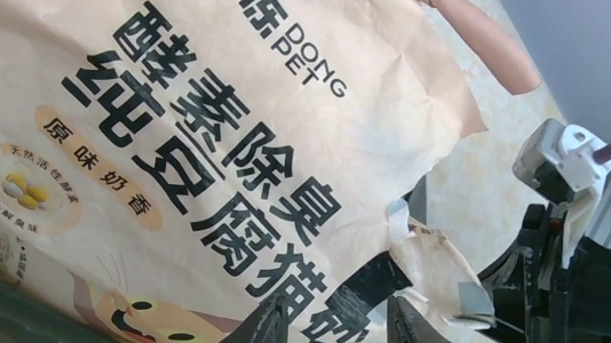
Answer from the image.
- Is the bag near (175,140) less than 4 cm from the gripper's fingertips? Return a boolean.
- False
